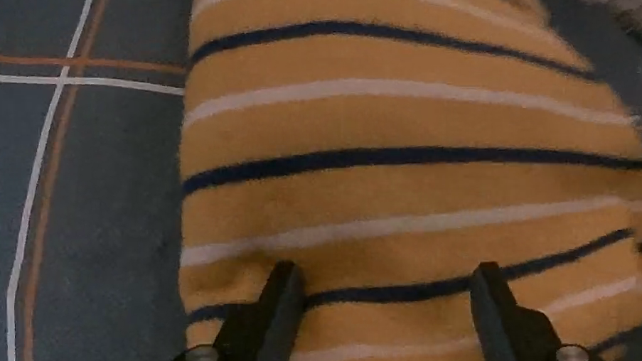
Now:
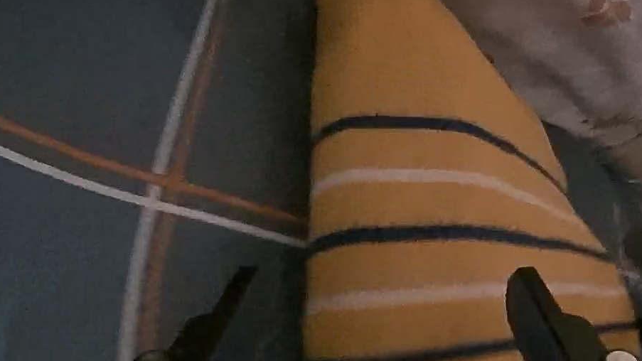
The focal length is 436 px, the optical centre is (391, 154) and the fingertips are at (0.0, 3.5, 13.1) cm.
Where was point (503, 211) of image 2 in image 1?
[393, 8]
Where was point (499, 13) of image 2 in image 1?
out of view
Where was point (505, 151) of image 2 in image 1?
out of view
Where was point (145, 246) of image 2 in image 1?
[54, 113]
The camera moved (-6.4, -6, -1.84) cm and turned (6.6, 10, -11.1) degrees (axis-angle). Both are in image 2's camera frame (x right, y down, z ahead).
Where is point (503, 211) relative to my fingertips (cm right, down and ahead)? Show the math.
In image 1: (393, 8)
Lens distortion: small
Corrected for the turn = (393, 8) rotated by (-6.6, -10, 11.1) degrees = (341, 57)
Shift in x = 341 - 503 = -162 px
Pixels from centre = 341 - 391 = -50 px
Depth = (focal length * move right - pixels from centre * move ahead) / shift = (436 * (-6.4) - (-50) * (-1.84)) / (-162) = (-2790.4 - 92) / (-162) = -2882.4 / (-162) = 17.8 cm
Right of the camera = (x - centre x) * depth / focal length = (503 - 391) * 17.8 / 436 = 4.6 cm
Down from the camera = (y - centre y) * depth / focal length = (211 - 154) * 17.8 / 436 = 2.3 cm
Offset = (right, down, depth) - fingertips = (4.6, 2.3, 17.8) - (0.0, 3.5, 13.1) = (4.6, -1.2, 4.7) cm
Between the fingers? no
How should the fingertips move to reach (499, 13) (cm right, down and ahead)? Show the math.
In image 1: out of view, so can't triangulate
Depth: about 29.7 cm
Right of the camera: about 7.8 cm
Down from the camera: about -10.3 cm
Offset = (right, down, depth) - fingertips = (7.8, -10.3, 29.7) - (0.0, 3.5, 13.1) = (7.8, -13.8, 16.6) cm
Between the fingers? no
